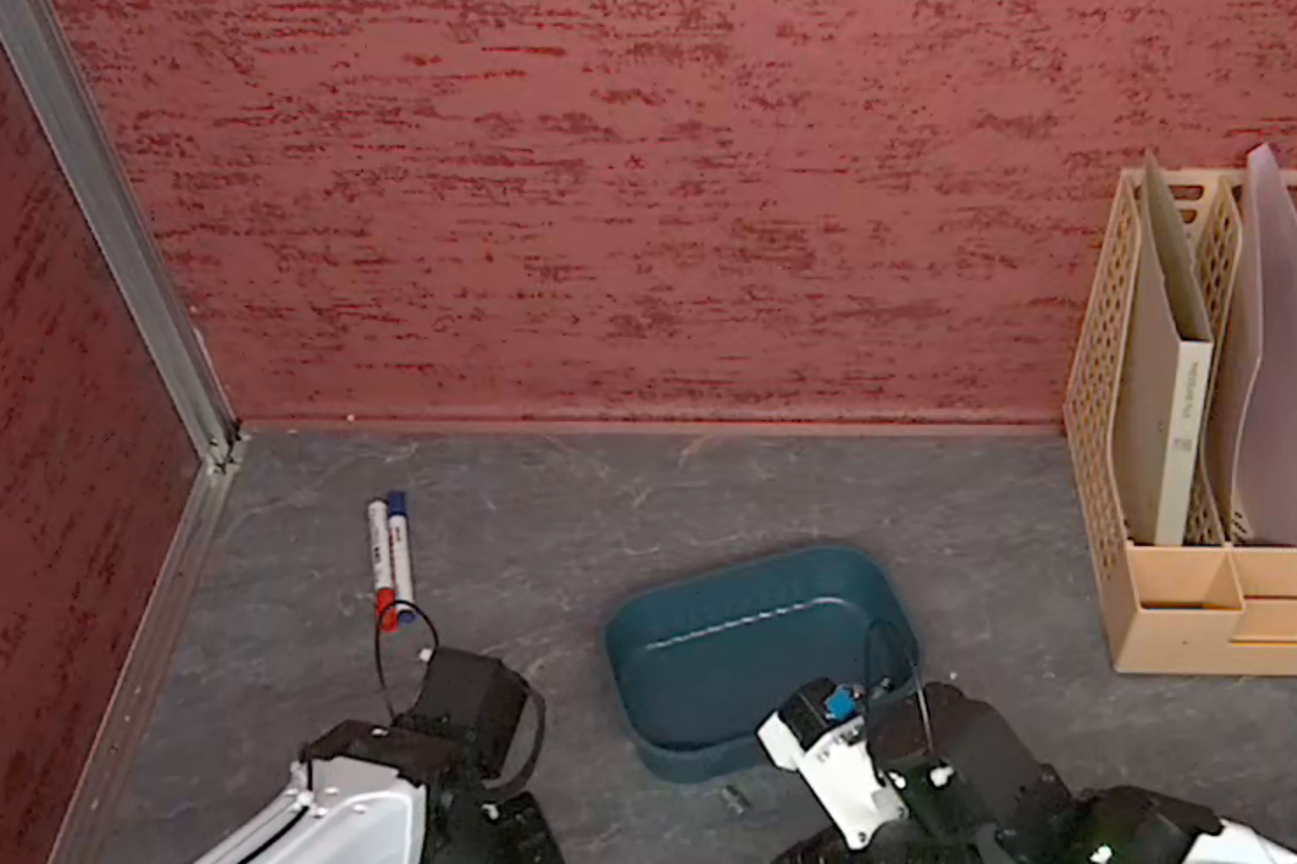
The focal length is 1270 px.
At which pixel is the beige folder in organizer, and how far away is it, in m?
(1169, 341), 0.880 m
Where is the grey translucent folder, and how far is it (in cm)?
(1283, 401), 105.0 cm
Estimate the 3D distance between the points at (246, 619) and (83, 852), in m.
0.22
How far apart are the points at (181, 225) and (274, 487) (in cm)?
24.4
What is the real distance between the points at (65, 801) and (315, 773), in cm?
54.1
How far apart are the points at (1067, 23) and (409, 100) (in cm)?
50.8
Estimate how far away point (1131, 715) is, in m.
1.03
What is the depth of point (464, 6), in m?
0.94
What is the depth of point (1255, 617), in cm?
100.6
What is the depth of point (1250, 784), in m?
1.00
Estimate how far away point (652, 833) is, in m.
0.97
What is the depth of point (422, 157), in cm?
103.7
